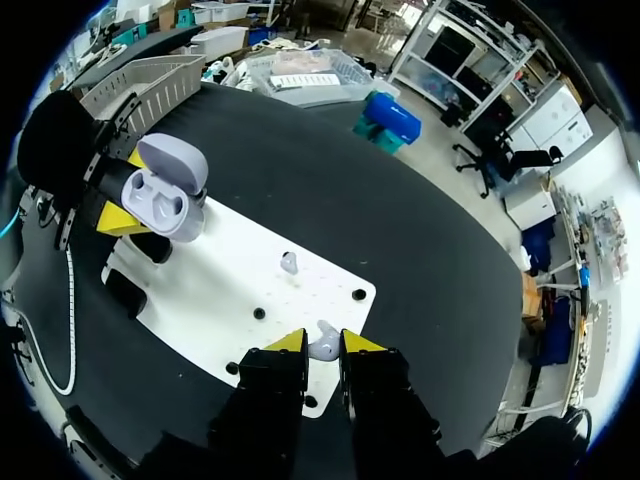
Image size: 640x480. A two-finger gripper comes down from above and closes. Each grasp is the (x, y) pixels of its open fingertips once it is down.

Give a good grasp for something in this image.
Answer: [[268, 269], [305, 268]]

